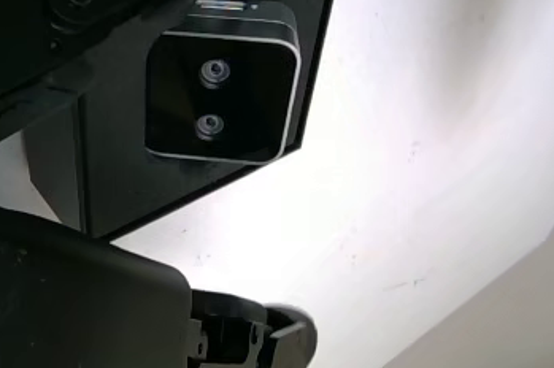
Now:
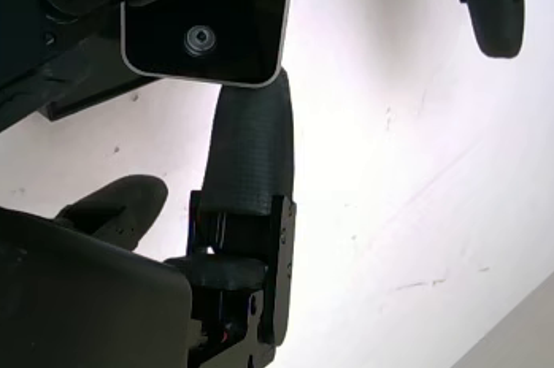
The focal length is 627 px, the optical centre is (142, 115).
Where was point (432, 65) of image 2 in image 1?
[467, 98]
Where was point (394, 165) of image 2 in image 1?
[407, 191]
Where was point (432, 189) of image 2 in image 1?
[436, 206]
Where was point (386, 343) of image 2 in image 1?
[360, 335]
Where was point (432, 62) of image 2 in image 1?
[468, 95]
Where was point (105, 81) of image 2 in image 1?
[153, 206]
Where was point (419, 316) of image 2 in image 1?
[395, 309]
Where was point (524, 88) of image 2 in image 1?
[545, 107]
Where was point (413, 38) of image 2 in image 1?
[456, 75]
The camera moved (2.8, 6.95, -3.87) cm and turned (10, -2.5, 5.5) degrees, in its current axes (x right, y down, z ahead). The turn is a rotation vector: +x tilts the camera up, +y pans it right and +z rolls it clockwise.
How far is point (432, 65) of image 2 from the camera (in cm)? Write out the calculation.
Same point in image 1: (467, 98)
Lens distortion: small
Without the rotation = (467, 98) rotated by (-10, 2.5, -5.5) degrees = (507, 175)
Parallax in y = 175 - 65 = 110 px
Pixels from centre = 175 - 115 = 60 px
Depth = (focal length * move down - pixels from centre * move ahead) / parallax = (627 * 6.95 - 60 * (-3.87)) / 110 = (4357.65 - (-232.2)) / 110 = 4589.85 / 110 = 41.7 cm
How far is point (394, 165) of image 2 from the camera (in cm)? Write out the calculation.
Same point in image 1: (407, 191)
Lens distortion: small
Without the rotation = (407, 191) rotated by (-10, 2.5, -5.5) degrees = (462, 279)
Parallax in y = 279 - 165 = 114 px
Pixels from centre = 279 - 115 = 164 px
Depth = (focal length * move down - pixels from centre * move ahead) / parallax = (627 * 6.95 - 164 * (-3.87)) / 114 = (4357.65 - (-634.68)) / 114 = 4992.33 / 114 = 43.8 cm
